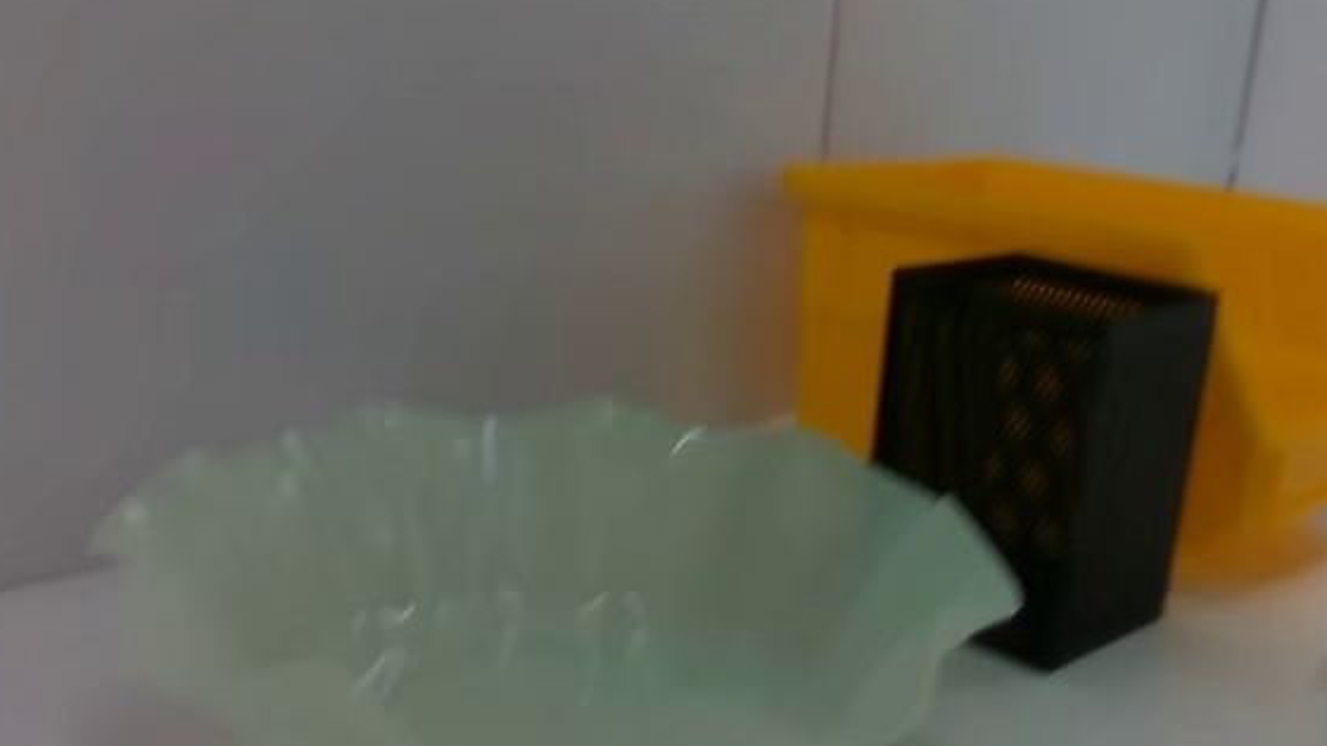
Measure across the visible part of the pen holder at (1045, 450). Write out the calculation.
Real span: about 13.0 cm
Edge pixels: (992, 649), (1061, 263)
Span in pixels = sqrt((1061 - 992)^2 + (649 - 263)^2) = 392 px
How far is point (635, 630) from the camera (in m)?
0.43
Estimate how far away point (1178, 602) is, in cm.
49.1
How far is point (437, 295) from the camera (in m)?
0.53
